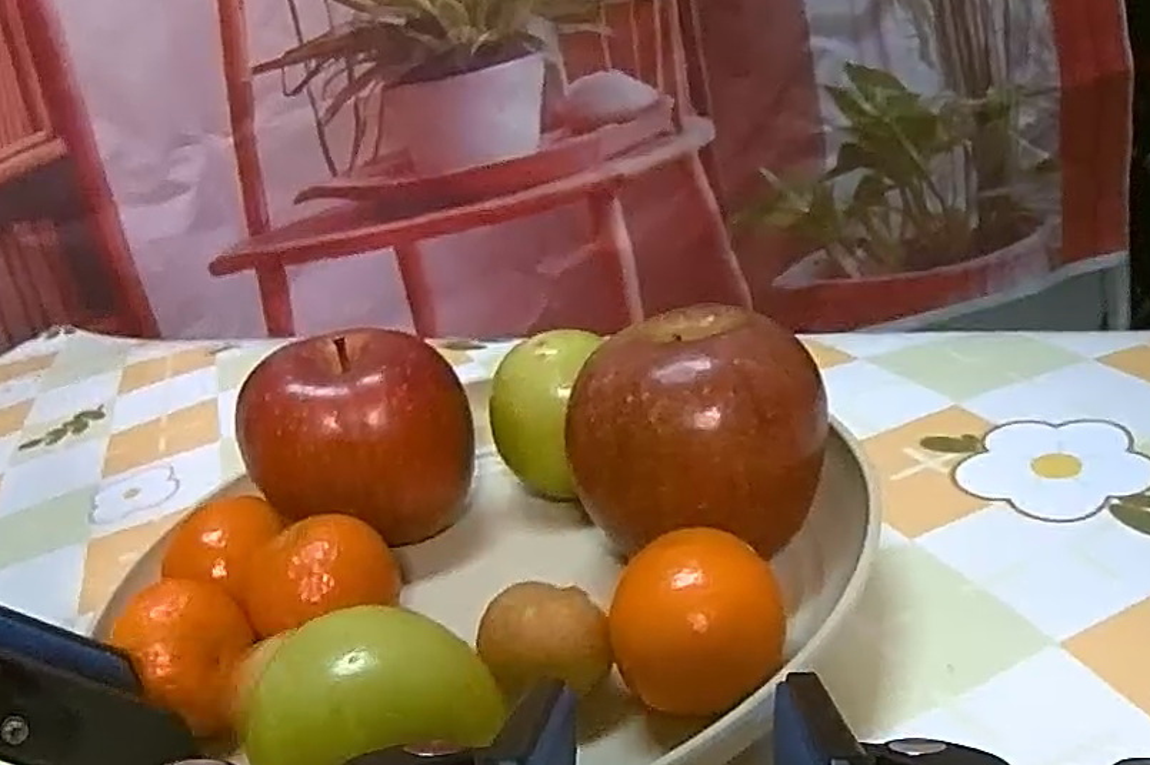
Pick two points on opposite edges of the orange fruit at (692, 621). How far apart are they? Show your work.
Actual size ≈ 3.4 cm
Opposite edges: (609, 621), (785, 621)
Apparent size = 785 - 609 = 176 px
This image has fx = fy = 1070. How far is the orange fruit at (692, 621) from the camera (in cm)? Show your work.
Depth = focal length · actual size / apparent size = 1070 · 3.4 / 176 = 20.7 cm
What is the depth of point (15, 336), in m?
0.791
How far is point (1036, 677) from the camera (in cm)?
20.6
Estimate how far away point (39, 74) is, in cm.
72.0
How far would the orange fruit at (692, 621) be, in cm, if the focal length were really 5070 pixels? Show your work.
Depth = focal length · actual size / apparent size = 5070 · 3.4 / 176 = 97.9 cm
